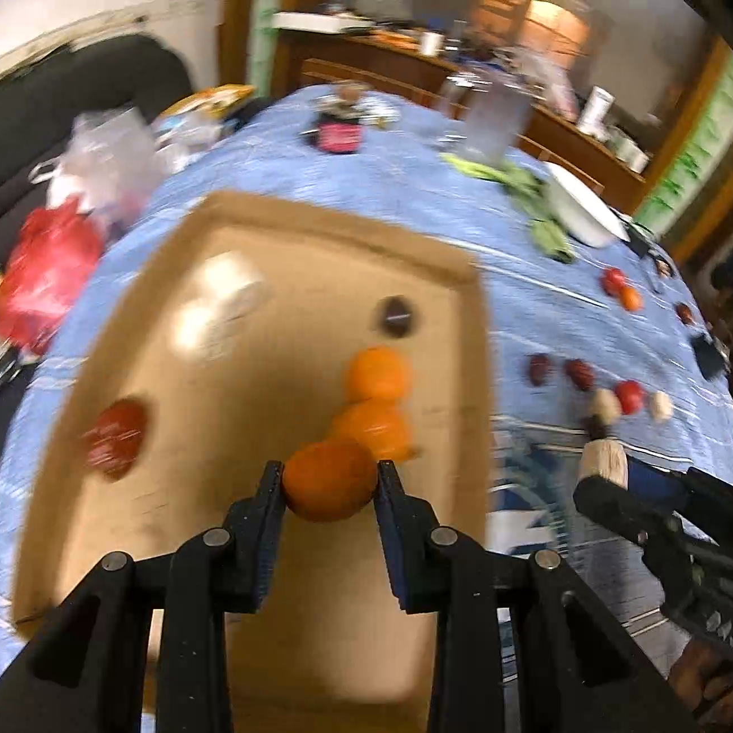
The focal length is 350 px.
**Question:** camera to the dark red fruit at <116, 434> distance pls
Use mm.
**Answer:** 142 millimetres.

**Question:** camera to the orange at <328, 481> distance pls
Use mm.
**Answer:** 103 millimetres.

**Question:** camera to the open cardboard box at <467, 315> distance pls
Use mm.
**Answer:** 225 millimetres.

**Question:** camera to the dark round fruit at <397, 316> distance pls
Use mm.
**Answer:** 204 millimetres.

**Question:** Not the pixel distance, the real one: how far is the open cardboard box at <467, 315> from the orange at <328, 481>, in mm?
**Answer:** 172 millimetres.

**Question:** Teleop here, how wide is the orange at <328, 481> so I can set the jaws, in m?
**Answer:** 0.031 metres.

